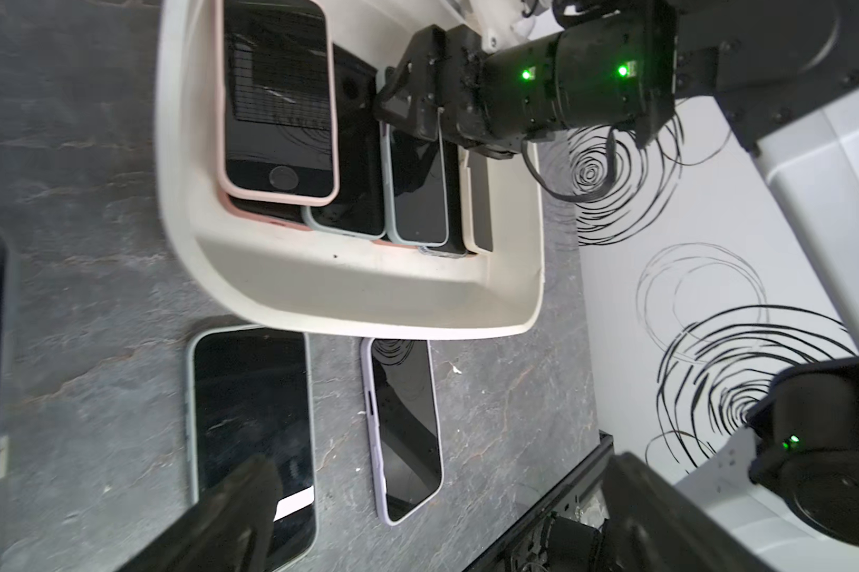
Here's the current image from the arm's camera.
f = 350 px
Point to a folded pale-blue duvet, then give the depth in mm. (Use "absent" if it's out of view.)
absent
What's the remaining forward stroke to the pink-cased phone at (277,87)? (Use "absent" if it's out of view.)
about 208 millimetres
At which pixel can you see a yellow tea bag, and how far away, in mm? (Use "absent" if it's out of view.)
absent
